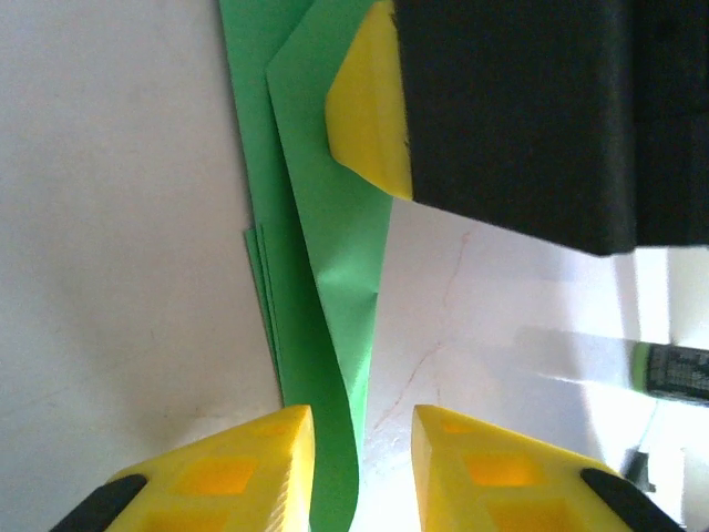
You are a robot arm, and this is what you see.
Operator: I need to point straight at the green paper at pixel (343, 211). How much left/right, how much up/down? Use mm. Reply in plain English.
Robot: Just 5 millimeters left and 33 millimeters up.
Operator: What's the camera depth reading for the green paper at pixel (343, 211)? Use mm. Reply in plain English.
Robot: Approximately 122 millimeters.
